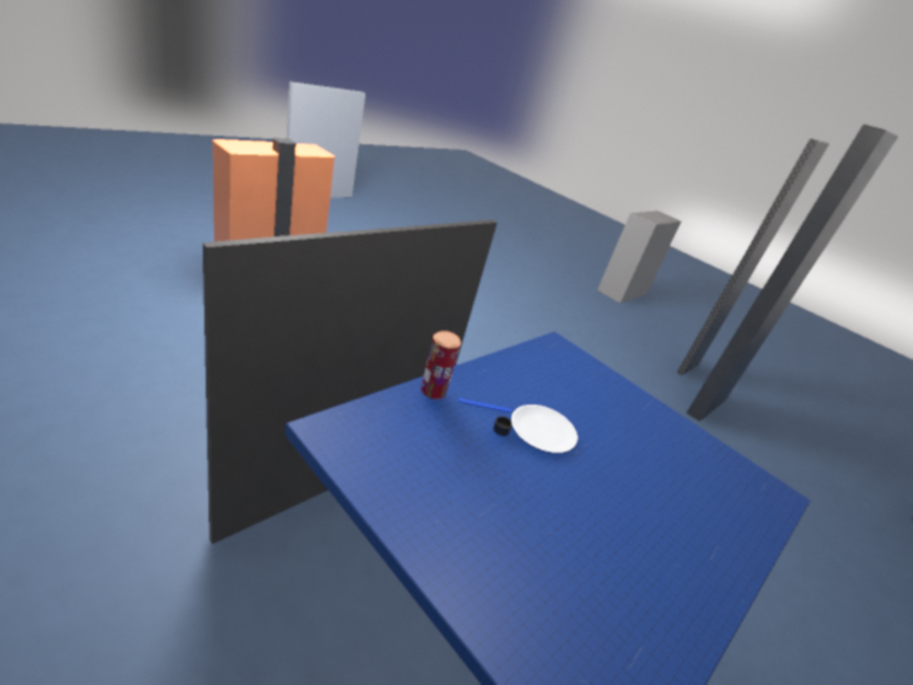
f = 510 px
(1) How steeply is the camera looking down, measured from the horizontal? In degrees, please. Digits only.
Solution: 31
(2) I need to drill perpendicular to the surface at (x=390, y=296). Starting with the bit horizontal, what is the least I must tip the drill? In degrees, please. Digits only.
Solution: 0
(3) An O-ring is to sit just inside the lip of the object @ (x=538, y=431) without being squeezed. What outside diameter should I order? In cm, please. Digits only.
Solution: 12.6
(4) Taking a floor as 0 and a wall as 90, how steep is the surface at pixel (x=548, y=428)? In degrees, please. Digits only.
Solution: 0
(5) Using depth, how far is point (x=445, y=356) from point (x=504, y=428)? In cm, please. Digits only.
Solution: 17.7
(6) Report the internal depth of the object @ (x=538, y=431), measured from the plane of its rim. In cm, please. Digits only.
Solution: 0.8
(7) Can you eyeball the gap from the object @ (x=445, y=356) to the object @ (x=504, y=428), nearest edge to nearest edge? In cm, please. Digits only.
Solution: 11.5
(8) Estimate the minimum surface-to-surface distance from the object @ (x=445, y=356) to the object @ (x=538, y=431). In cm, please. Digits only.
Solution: 14.0
